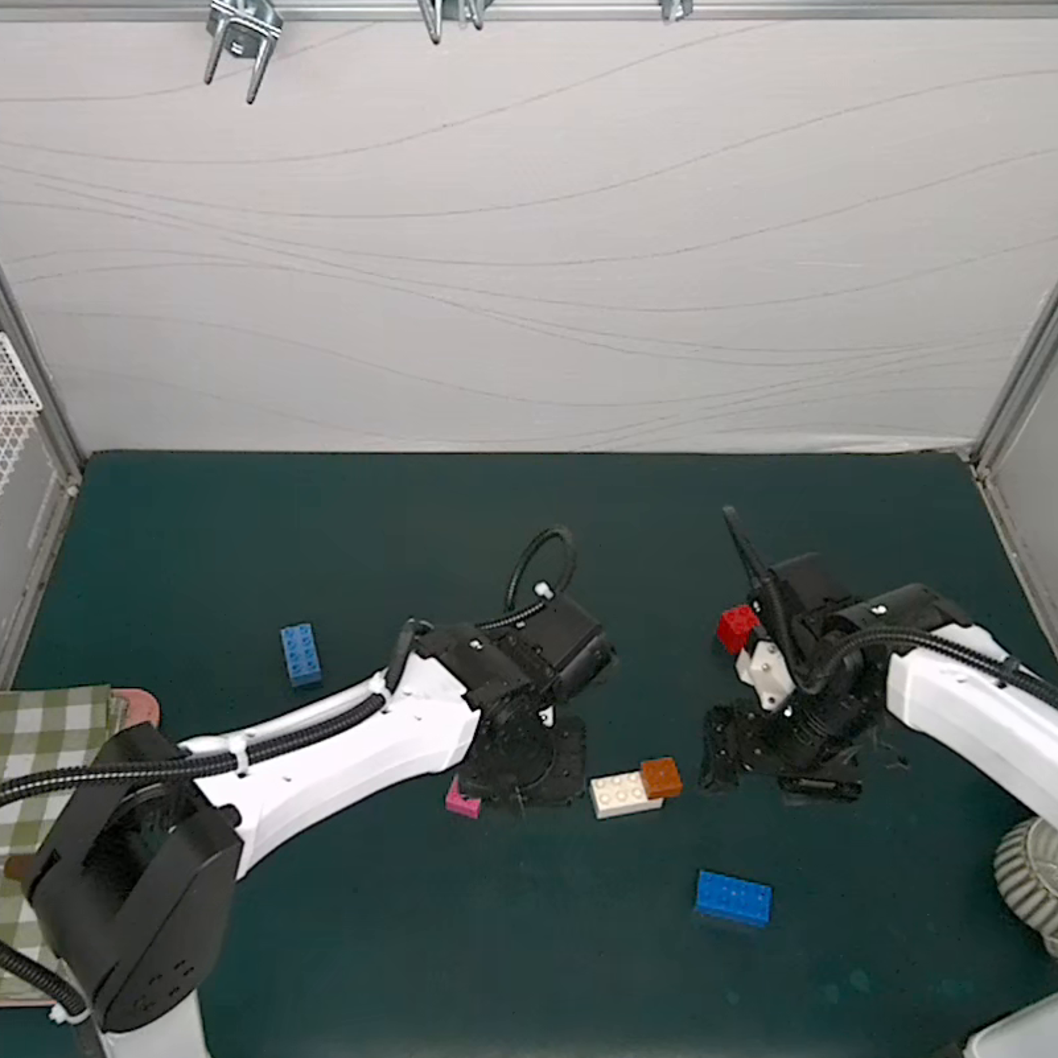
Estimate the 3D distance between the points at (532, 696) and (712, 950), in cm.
38.8
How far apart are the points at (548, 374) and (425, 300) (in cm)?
17.8
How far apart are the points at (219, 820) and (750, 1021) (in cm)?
56.7
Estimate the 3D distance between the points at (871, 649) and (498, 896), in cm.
44.7
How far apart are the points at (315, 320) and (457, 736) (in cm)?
67.5
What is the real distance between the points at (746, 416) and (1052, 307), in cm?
35.7
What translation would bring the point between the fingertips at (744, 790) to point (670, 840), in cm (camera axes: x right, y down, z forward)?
-5.2, 6.6, 7.1
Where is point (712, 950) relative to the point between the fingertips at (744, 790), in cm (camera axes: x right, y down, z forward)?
-2.6, 14.3, 0.6
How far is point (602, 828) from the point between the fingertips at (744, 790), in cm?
14.8
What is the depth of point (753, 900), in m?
0.86
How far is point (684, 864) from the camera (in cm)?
90.2
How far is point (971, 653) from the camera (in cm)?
57.2
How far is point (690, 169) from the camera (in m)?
0.97
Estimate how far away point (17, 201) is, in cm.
98.8
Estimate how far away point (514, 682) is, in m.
0.61
